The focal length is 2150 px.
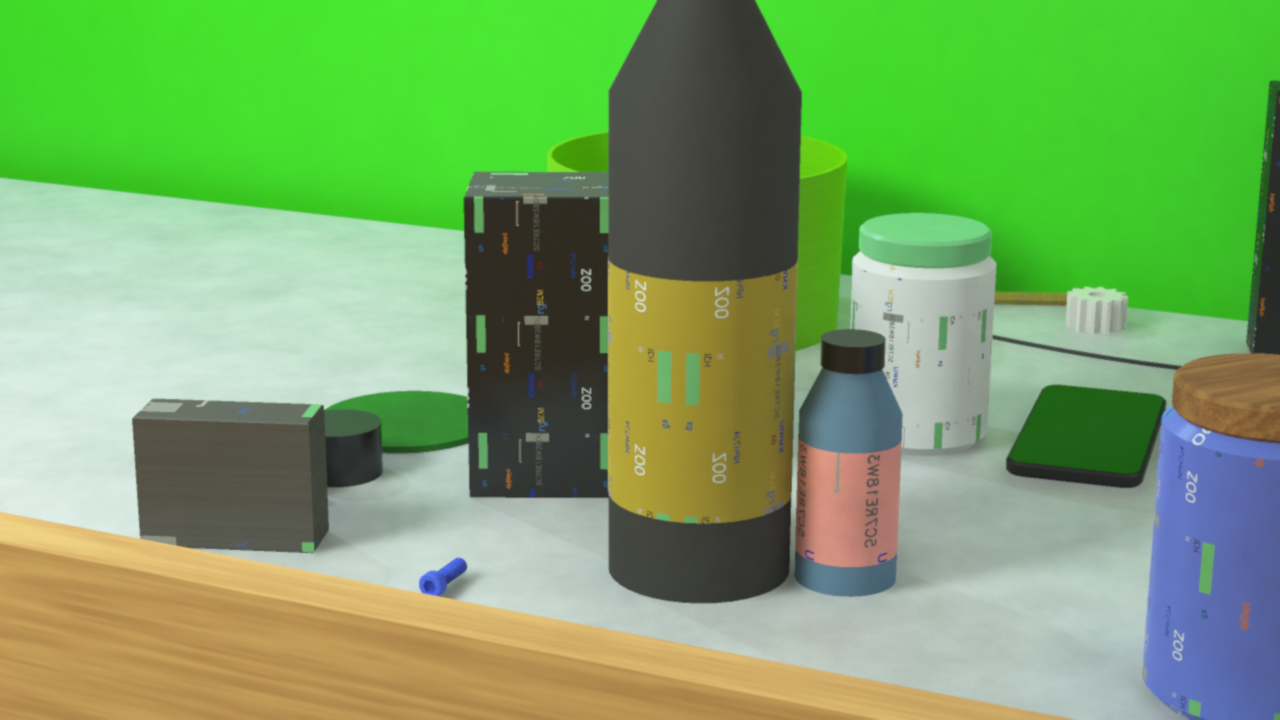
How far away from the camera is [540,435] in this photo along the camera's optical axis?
1.125 metres

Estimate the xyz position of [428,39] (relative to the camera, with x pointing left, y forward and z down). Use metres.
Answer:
(0.169, 1.716, -0.256)

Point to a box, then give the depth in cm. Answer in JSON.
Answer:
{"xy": [537, 334], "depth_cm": 110.9}

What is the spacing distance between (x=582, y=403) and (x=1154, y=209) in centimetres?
56.5

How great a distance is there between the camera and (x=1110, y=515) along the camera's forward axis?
1.114m

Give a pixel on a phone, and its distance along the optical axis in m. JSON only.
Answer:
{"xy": [1088, 436], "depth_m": 1.210}

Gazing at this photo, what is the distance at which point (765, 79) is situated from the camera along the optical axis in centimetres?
94.7

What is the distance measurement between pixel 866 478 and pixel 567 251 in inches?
8.11

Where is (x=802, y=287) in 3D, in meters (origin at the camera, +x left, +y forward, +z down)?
(-0.105, 1.387, -0.047)

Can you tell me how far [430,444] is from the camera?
120.5 cm

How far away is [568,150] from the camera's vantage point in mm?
1476

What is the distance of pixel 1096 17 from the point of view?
148.9cm

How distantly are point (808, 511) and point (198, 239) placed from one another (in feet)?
2.670

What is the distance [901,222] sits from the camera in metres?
1.210

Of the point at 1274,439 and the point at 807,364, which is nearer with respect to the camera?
the point at 1274,439

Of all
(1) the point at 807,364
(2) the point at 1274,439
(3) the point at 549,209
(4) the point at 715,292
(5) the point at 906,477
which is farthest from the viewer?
(1) the point at 807,364

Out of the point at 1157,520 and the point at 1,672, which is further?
the point at 1157,520

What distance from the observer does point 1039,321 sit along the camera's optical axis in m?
1.468

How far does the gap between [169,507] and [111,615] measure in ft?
1.496
